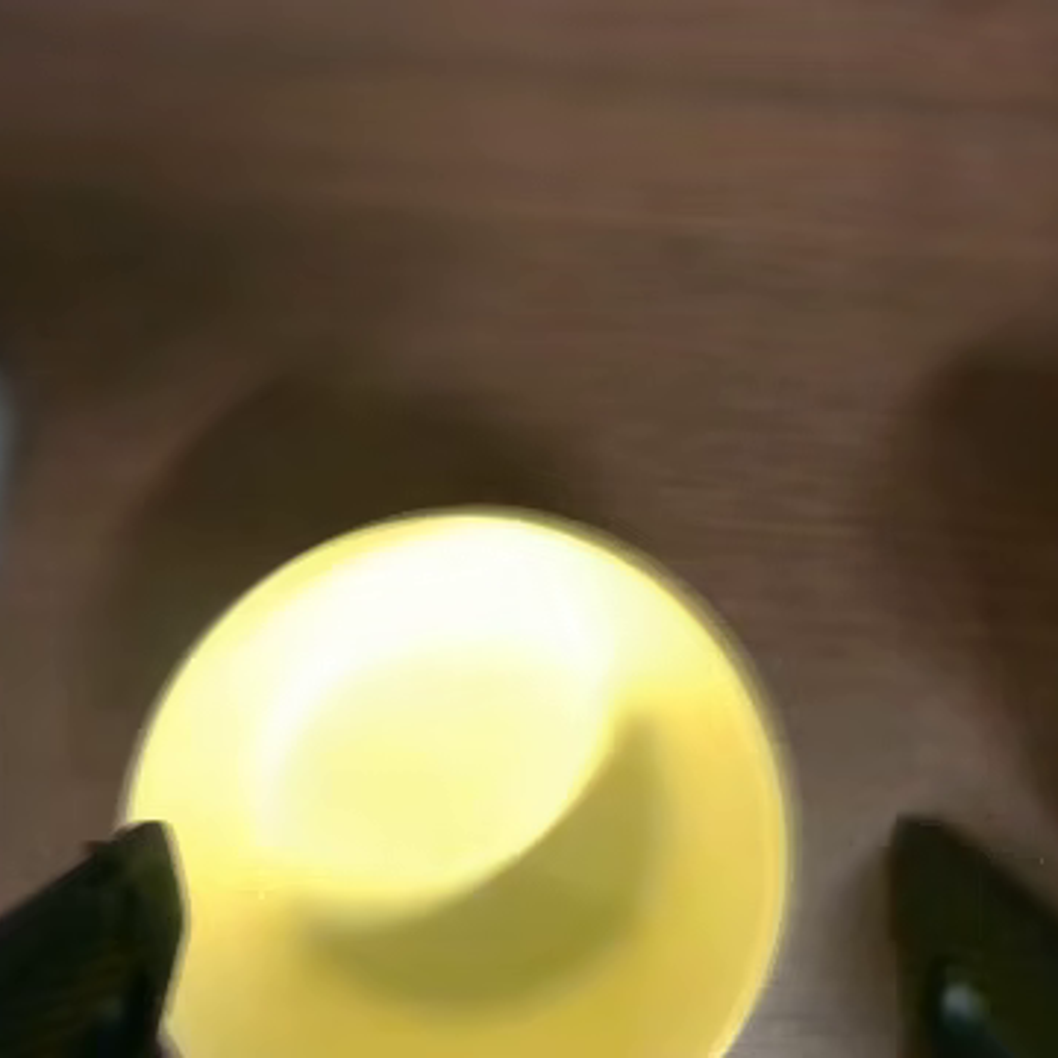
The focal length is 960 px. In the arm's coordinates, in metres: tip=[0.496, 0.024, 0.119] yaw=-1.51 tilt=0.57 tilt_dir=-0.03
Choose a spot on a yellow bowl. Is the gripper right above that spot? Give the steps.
Yellow bowl: at (483, 850)
Where the gripper would land: (482, 756)
Offset right in the picture ≈ 0.001 m
Offset up in the picture ≈ -0.021 m
Picture right, in the arm's axes = (cos(yaw), sin(yaw)) = (cos(-1.51), sin(-1.51)) = (0.061, -0.998)
Picture up, in the arm's axes = (-sin(yaw), cos(yaw)) = (0.998, 0.061)
Move = offset right × picture right + offset up × picture up = 0.001 × (0.061, -0.998) + (-0.021) × (0.998, 0.061) = (-0.021, -0.002) m
Goal = tip + move = (0.496, 0.024) + (-0.021, -0.002) = (0.475, 0.022) m
Distance to move = √((-0.021)² + (-0.002)²) = 0.021 m
Lined up (within 0.02 m)? 0.021 ≥ 0.02, so no
